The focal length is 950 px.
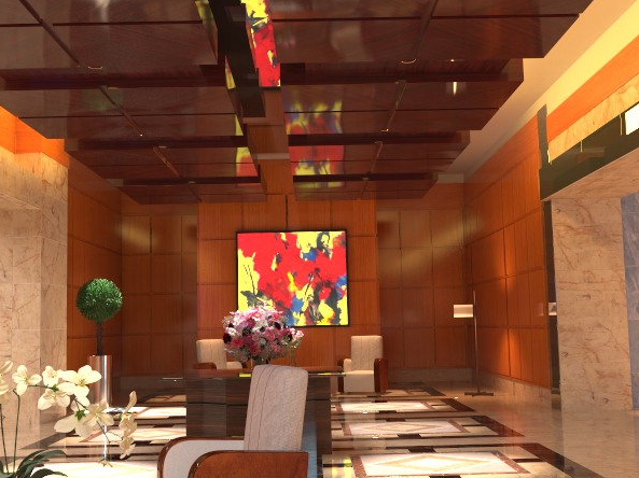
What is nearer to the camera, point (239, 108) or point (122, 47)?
point (122, 47)

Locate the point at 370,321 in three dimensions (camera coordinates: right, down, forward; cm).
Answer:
(90, 146, 1699)

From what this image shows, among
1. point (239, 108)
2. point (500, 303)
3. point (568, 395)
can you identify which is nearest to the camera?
point (239, 108)

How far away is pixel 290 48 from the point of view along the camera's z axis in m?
7.31

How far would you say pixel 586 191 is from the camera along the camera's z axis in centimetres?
1176

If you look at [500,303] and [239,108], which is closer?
[239,108]

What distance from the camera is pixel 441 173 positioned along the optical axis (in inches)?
765

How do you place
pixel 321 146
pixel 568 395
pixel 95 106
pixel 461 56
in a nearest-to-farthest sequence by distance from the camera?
pixel 461 56 → pixel 95 106 → pixel 321 146 → pixel 568 395

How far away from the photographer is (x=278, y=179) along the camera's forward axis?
1723 centimetres

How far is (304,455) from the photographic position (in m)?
4.52

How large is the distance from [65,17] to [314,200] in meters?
9.99

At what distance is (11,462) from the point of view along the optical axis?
8.68 meters

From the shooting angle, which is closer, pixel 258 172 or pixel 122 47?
pixel 122 47

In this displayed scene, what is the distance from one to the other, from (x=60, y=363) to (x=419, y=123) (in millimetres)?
6302

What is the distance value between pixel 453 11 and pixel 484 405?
8008 millimetres

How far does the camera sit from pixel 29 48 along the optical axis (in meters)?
7.16

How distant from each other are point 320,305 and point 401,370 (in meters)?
3.08

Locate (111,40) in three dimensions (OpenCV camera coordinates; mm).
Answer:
(-1527, -1461, 6993)

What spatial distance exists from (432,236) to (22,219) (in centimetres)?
928

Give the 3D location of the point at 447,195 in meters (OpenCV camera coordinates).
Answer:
(2.62, -0.89, 19.45)

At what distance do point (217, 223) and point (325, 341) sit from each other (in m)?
2.87

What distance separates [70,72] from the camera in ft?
26.9

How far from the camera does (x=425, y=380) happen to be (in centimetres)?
1912
